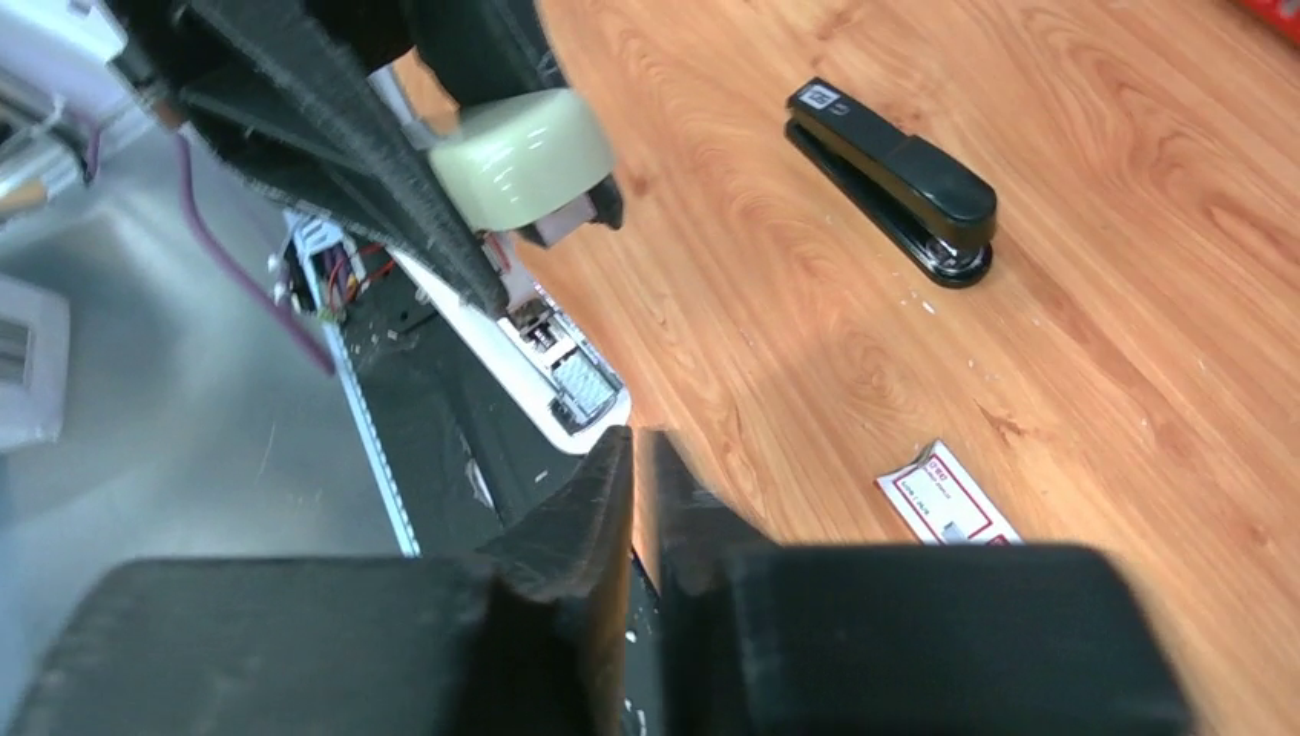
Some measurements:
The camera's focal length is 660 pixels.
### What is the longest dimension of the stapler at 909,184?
approx. 14.7 centimetres

